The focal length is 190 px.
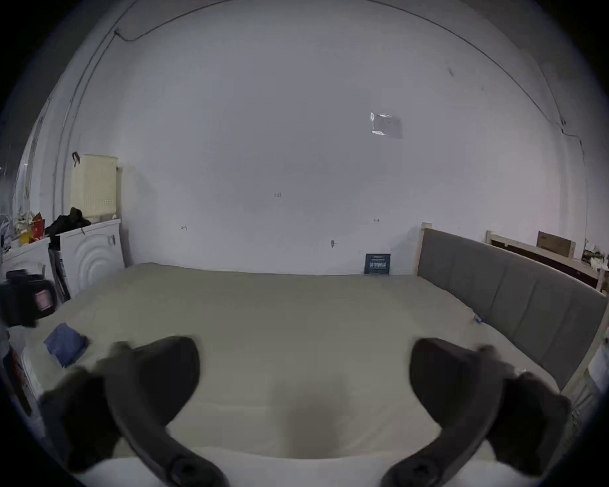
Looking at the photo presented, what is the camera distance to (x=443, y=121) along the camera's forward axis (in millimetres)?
953

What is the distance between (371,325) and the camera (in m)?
0.59

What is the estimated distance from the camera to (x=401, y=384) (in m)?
0.34

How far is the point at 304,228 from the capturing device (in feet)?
3.63

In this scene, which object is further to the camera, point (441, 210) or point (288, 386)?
point (441, 210)

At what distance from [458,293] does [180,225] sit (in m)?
1.64

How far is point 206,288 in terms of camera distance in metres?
0.84

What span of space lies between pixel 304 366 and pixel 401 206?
3.527 ft

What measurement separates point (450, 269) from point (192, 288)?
4.267ft

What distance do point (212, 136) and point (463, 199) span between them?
1834 millimetres

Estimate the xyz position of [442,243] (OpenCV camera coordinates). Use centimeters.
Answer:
(75.0, -0.4, 84.5)

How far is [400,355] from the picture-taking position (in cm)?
43.8

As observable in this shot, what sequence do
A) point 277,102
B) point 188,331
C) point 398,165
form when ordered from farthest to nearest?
1. point 398,165
2. point 277,102
3. point 188,331

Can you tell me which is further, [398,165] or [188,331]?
[398,165]

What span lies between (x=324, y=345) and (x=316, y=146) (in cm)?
100.7

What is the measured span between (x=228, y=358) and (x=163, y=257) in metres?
1.09

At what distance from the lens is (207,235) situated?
3.604 ft

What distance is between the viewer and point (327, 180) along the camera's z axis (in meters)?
1.05

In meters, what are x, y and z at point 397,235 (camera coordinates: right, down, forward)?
(0.605, -0.053, 1.129)

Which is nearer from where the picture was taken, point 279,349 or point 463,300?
point 279,349

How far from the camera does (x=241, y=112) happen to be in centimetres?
94.3

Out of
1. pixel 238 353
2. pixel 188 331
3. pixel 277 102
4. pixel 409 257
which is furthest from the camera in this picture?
pixel 409 257

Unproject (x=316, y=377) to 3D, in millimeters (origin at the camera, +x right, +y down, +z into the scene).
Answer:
(29, 330, 388)
